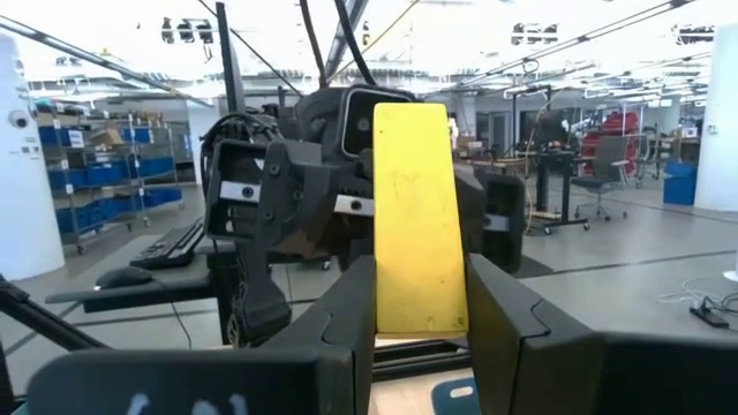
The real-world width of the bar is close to 0.026 metres.
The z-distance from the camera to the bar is 0.113 metres.
